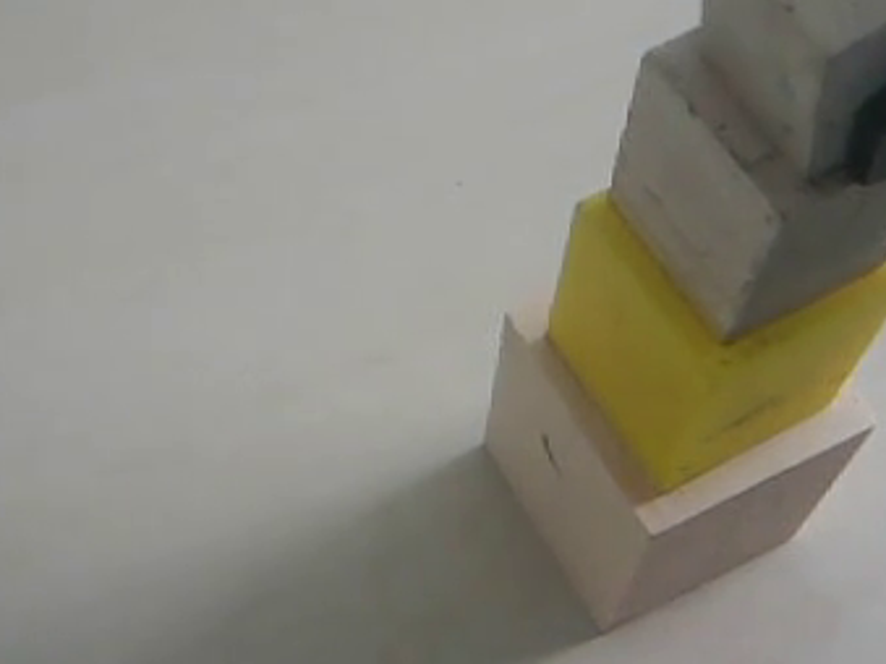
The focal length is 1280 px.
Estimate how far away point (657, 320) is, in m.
0.307
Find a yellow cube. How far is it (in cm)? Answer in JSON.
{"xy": [691, 401], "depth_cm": 31.2}
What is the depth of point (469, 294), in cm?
47.5
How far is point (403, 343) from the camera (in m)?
0.463
